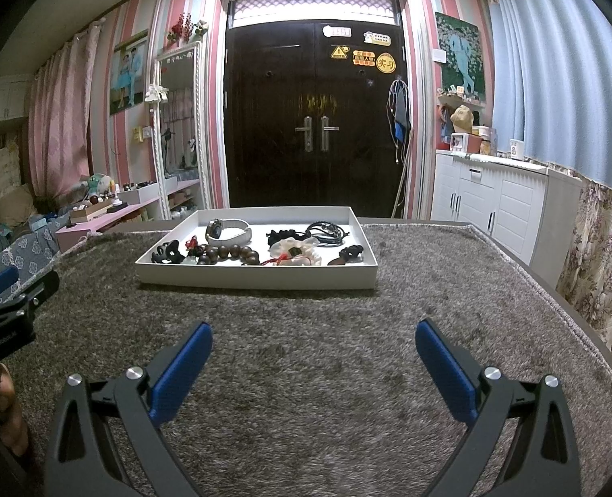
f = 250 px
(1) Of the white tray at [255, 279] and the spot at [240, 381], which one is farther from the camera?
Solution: white tray at [255, 279]
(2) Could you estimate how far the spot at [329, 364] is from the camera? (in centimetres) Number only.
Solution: 19.2
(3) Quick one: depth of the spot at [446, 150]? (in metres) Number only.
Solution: 1.343
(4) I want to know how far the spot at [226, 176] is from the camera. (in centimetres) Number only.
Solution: 185.1
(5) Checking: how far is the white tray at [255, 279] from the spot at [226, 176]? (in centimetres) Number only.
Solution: 177.5
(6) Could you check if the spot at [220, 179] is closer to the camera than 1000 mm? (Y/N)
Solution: N.
